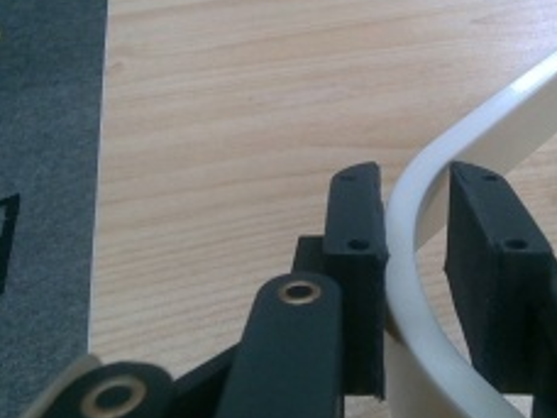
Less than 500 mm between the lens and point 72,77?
No.
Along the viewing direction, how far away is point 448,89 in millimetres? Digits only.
202
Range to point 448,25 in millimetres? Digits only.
224
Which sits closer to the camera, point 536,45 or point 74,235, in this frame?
point 536,45
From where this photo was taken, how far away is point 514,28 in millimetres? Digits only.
218
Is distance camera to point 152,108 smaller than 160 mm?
No.
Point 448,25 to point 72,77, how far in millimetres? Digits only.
1071
